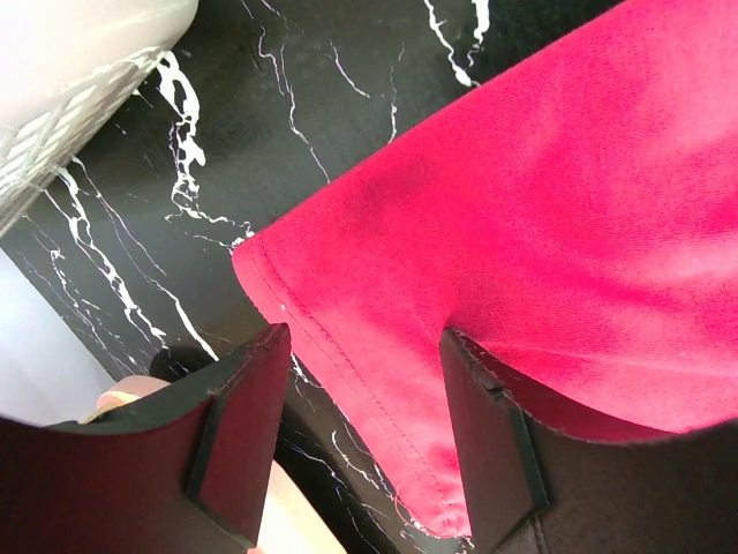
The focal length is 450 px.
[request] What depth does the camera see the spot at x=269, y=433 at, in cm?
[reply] 12.2 cm.
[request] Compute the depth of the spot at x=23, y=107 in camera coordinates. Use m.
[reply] 0.087 m.
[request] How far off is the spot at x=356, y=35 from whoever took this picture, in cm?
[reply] 11.5 cm.
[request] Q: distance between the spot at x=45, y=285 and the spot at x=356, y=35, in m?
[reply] 0.297 m.
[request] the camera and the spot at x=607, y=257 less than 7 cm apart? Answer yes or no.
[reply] No.
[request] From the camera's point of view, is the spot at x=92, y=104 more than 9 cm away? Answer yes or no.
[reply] Yes.
